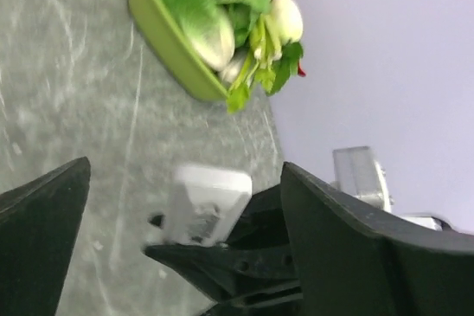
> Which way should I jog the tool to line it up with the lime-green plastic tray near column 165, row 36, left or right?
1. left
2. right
1.
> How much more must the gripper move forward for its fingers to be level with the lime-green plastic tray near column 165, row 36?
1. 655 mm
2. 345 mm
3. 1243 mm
2.
